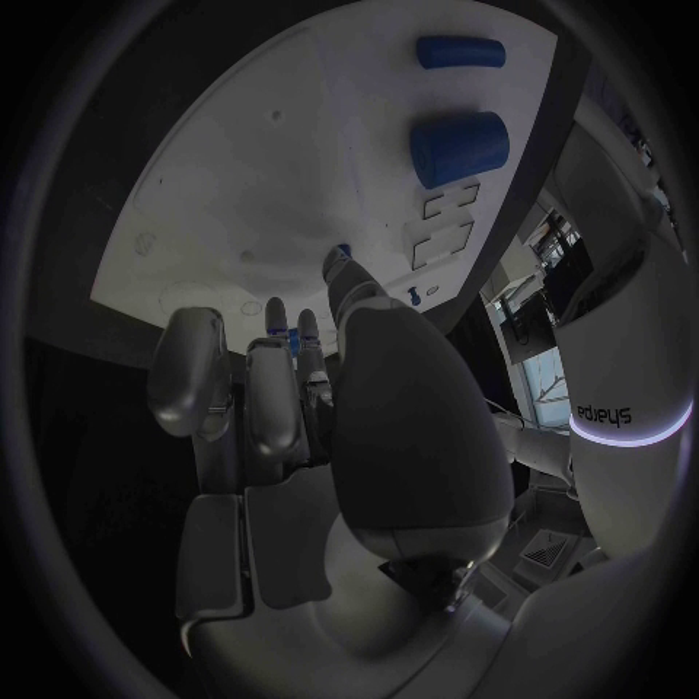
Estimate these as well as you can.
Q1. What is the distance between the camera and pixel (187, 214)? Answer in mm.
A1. It's roughly 77 mm from the lens.

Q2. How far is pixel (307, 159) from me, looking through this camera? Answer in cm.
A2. The depth is 8.4 cm.

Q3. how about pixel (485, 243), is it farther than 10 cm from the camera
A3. Yes

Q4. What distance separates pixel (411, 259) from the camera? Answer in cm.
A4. The depth is 18.2 cm.

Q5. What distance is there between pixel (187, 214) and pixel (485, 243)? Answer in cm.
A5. Close to 33.1 cm.

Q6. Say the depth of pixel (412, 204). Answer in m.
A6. 0.144 m from the camera.

